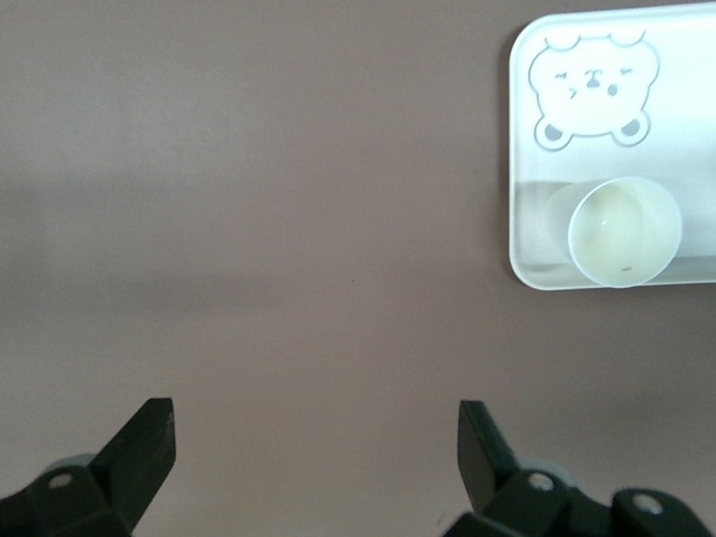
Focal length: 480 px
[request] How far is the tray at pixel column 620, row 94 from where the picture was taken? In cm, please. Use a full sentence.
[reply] The tray sits 38.7 centimetres from the camera.
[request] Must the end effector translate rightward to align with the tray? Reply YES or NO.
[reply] YES
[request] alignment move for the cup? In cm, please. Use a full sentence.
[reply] Along its own axes, the gripper should go toward the cup by 22.2 centimetres to the right and 5.7 centimetres up.
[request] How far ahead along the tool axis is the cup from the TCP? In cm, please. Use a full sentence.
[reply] Moving straight along its axis, the tool tip reaches the level of the cup after 21.7 centimetres.
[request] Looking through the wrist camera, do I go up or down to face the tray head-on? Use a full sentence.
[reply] As shown by the wrist cam, the gripper reaches the tray in aim by moving up.
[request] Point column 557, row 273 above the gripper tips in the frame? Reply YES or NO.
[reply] YES.
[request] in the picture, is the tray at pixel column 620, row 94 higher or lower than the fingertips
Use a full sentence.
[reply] The tray at pixel column 620, row 94 is higher in the picture.
